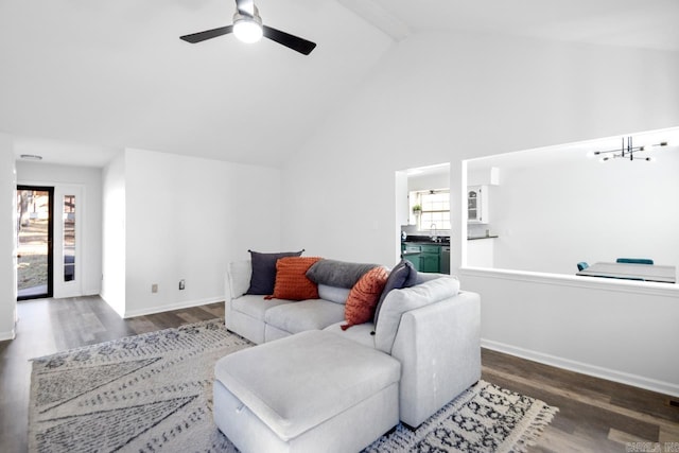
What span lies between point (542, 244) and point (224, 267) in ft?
17.8

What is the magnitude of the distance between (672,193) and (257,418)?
5878 millimetres

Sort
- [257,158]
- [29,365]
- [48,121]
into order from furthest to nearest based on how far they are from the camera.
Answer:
[257,158] → [48,121] → [29,365]

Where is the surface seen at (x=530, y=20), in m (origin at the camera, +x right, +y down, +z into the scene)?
(1.58, -1.70, 2.76)

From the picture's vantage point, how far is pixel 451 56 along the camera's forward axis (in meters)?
3.64

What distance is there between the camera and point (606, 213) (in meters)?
5.11

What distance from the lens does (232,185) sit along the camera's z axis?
559 centimetres

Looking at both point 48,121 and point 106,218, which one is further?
point 106,218

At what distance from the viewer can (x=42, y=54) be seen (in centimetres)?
297

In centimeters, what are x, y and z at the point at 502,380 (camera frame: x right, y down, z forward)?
(129, 122, 265)

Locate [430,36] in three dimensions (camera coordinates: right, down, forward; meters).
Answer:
(1.04, -2.17, 3.82)

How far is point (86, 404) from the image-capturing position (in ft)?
7.64

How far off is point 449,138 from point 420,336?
97.5 inches

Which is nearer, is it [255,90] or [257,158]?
[255,90]

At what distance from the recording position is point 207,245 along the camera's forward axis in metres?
5.27

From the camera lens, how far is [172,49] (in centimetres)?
332

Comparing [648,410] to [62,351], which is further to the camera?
[62,351]

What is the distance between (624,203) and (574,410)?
411 centimetres

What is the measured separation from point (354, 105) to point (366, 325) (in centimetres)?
341

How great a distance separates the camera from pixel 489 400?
2332mm

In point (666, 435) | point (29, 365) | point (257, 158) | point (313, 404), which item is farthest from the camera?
point (257, 158)

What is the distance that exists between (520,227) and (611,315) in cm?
365

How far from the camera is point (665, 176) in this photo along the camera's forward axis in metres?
4.58
